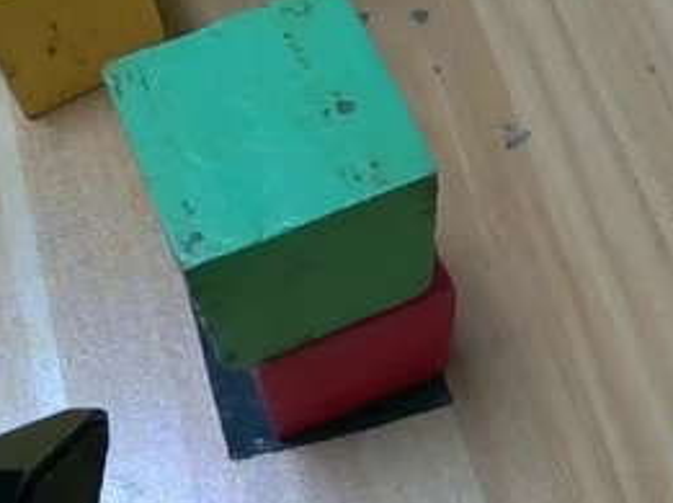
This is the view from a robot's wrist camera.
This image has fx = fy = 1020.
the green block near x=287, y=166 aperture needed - 0.041 m
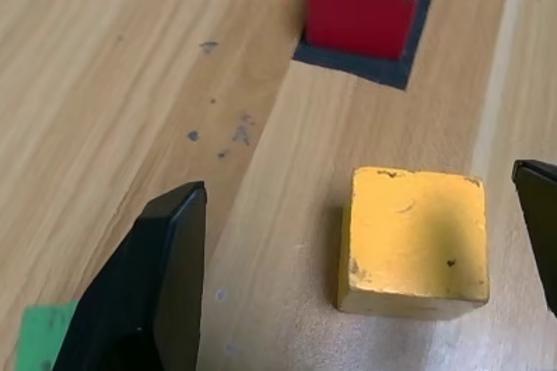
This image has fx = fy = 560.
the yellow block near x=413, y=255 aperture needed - 0.041 m
